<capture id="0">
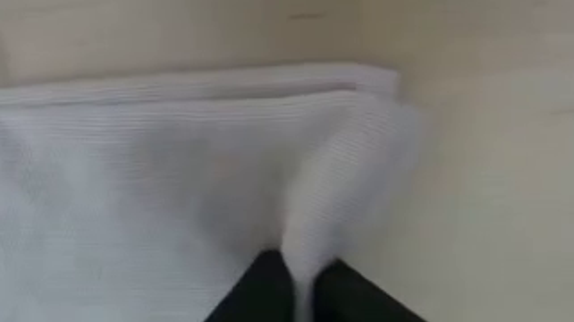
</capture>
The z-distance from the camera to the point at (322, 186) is 0.103 metres.
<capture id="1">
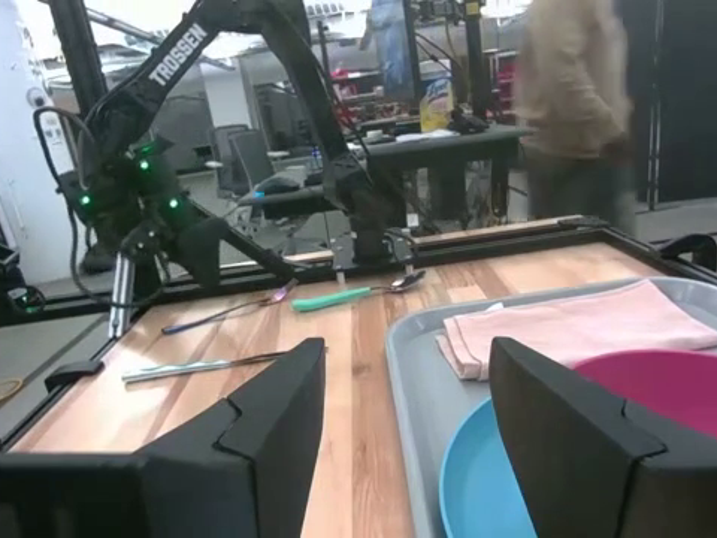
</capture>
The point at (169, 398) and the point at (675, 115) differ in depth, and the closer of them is the point at (169, 398).
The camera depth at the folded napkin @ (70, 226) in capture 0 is 0.109 metres.
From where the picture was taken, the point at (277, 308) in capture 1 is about 0.698 metres away.
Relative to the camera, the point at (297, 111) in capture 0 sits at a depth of 0.099 metres.
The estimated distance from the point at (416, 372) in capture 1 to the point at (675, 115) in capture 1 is 3.652 metres.
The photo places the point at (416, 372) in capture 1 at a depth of 0.473 metres.
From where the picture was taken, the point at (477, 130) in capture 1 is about 1.394 metres away.
